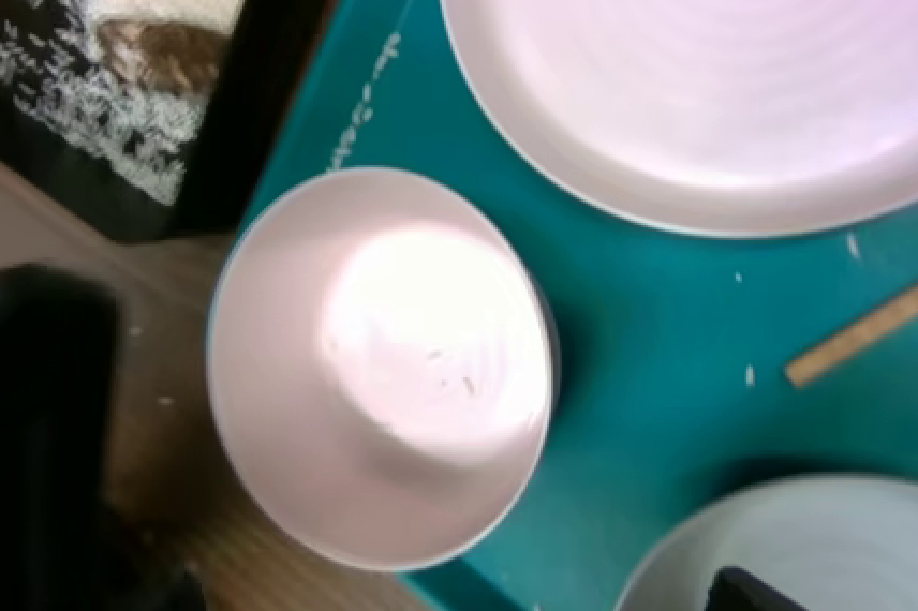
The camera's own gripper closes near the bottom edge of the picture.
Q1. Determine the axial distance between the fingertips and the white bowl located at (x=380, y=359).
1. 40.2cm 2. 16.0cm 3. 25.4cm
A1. 2.

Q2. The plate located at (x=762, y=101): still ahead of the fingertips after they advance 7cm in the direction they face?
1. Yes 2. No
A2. 1.

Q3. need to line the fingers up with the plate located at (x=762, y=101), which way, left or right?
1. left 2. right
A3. 2.

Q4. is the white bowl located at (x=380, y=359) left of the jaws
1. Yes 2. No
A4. 1.

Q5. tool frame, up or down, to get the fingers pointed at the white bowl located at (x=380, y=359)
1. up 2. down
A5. 2.

